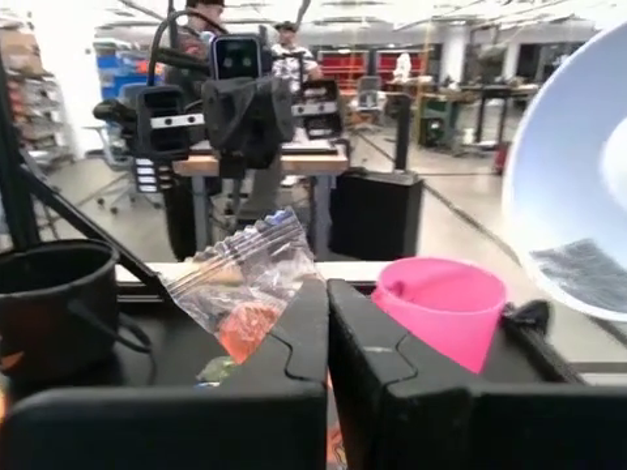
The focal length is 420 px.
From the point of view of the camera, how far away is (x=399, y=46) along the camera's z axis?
497.4cm

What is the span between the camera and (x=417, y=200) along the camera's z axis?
263.2cm

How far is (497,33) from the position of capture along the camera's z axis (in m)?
4.97

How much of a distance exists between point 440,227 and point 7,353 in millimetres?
3315

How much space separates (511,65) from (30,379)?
5.69m

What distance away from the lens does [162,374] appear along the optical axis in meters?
0.51

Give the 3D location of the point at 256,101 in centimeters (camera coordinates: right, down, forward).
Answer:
(-4.6, -10.8, 34.0)

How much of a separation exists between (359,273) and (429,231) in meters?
2.75

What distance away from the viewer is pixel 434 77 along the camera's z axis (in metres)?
5.14

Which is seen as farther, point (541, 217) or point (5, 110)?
point (5, 110)

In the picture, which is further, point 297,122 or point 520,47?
point 520,47

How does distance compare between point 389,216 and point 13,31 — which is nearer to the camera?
point 389,216

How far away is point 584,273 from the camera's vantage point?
220 mm

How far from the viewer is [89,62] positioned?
14.678ft

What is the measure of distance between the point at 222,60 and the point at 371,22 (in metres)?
5.05

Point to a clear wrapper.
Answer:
(257, 328)

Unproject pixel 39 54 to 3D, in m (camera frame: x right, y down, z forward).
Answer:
(-3.000, -1.987, 4.378)

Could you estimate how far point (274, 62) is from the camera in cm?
42.7
